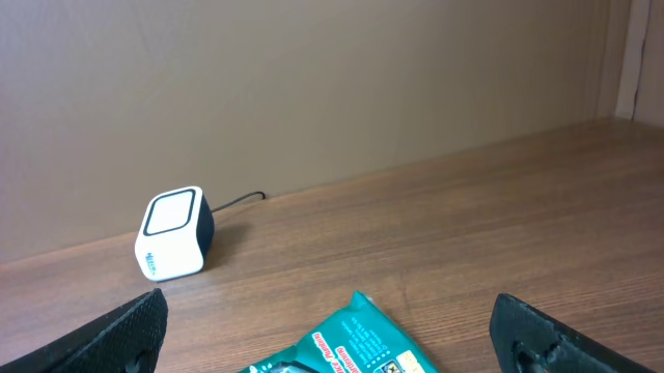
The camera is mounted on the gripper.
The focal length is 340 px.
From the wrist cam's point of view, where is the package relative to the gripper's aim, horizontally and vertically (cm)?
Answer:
right 2 centimetres; down 16 centimetres
